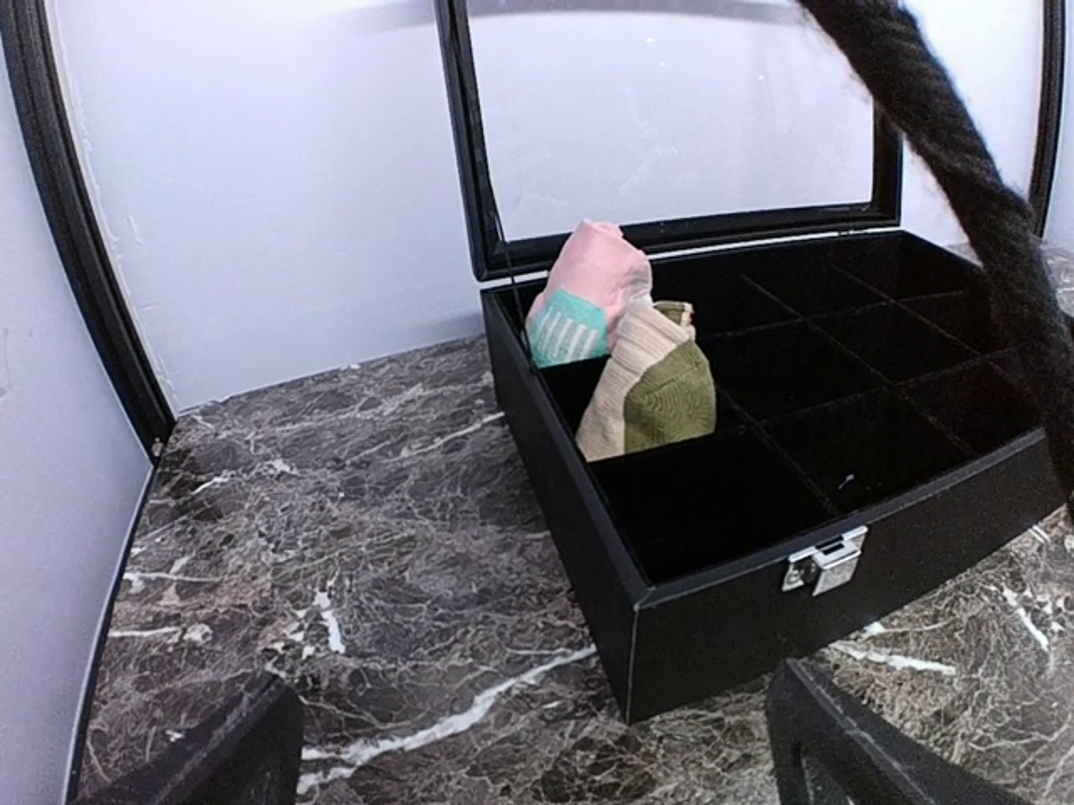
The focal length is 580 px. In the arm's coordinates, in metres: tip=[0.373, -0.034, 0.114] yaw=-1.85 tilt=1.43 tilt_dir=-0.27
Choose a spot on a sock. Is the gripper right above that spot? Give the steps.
Sock: at (655, 398)
Where the gripper would land: below the image
Offset right in the image ≈ 0.051 m
Offset up in the image ≈ 0.162 m
Image right, in the arm's axes = (cos(yaw), sin(yaw)) = (cos(-1.85), sin(-1.85)) = (-0.276, -0.961)
Image up, in the arm's axes = (-sin(yaw), cos(yaw)) = (0.961, -0.276)
Move = offset right × image right + offset up × image up = 0.051 × (-0.276, -0.961) + 0.162 × (0.961, -0.276) = (0.142, -0.094) m
New position = tip + move = (0.373, -0.034) + (0.142, -0.094) = (0.515, -0.128) m
Length of the move = √(0.142² + (-0.094)²) = 0.170 m
Lined up (within 0.02 m)? 0.170 ≥ 0.02, so no
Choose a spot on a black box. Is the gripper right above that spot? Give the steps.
Black box: at (875, 457)
Where the gripper would land: below the image
Offset right in the image ≈ 0.152 m
Offset up in the image ≈ 0.132 m
Image right, in the arm's axes = (cos(yaw), sin(yaw)) = (cos(-1.85), sin(-1.85)) = (-0.276, -0.961)
Image up, in the arm's axes = (-sin(yaw), cos(yaw)) = (0.961, -0.276)
Move = offset right × image right + offset up × image up = 0.152 × (-0.276, -0.961) + 0.132 × (0.961, -0.276) = (0.085, -0.183) m
New position = tip + move = (0.373, -0.034) + (0.085, -0.183) = (0.458, -0.217) m
Length of the move = √(0.085² + (-0.183)²) = 0.202 m
Lined up (within 0.02 m)? 0.202 ≥ 0.02, so no
